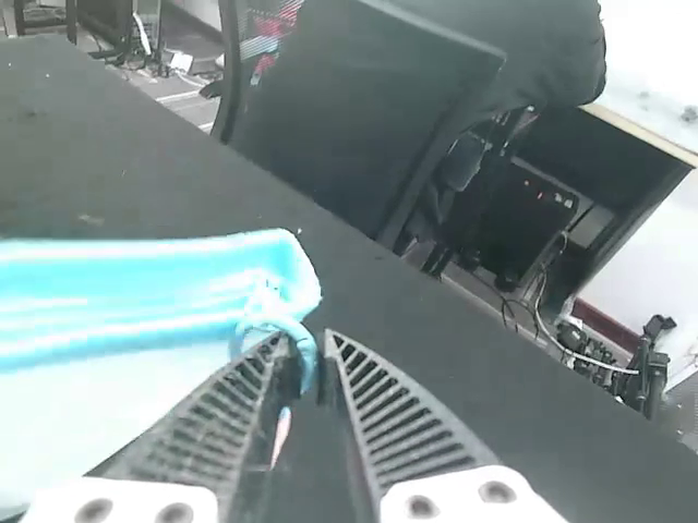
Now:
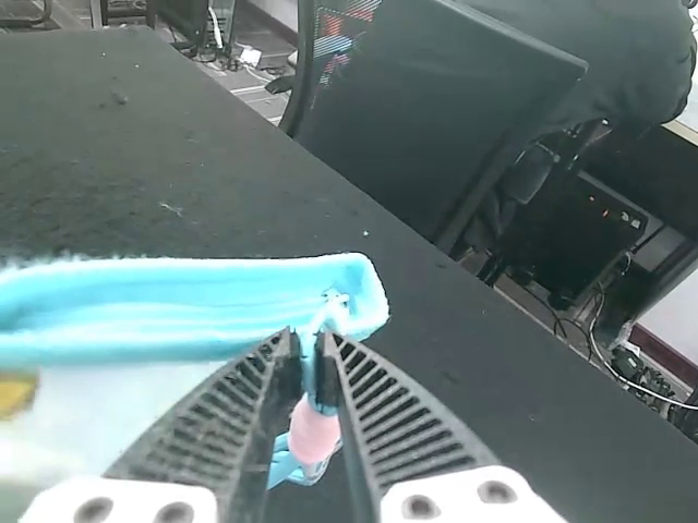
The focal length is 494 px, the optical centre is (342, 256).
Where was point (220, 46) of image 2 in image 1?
[149, 52]
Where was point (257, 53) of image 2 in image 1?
[189, 58]
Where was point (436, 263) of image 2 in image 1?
[374, 256]
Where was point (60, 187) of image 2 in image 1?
out of view
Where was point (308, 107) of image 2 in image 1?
[239, 109]
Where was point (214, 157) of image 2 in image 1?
[137, 165]
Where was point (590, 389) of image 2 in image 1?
[529, 366]
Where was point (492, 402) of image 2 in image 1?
[435, 388]
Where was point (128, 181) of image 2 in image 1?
[43, 197]
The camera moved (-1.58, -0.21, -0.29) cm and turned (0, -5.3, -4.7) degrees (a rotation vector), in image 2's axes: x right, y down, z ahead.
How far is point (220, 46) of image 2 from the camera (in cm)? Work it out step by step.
Match in image 1: (149, 52)
Lens distortion: small
With the camera's turn undone = (149, 52) rotated by (0, 5.3, 4.7) degrees = (217, 45)
Parallax in x = 217 - 220 = -3 px, too small to triangulate
Depth: about 215.2 cm
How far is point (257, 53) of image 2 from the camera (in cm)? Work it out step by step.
Match in image 1: (189, 58)
Lens distortion: small
With the camera's turn undone = (189, 58) rotated by (0, 5.3, 4.7) degrees = (254, 53)
Parallax in x = 254 - 257 = -3 px, too small to triangulate
Depth: about 223.9 cm
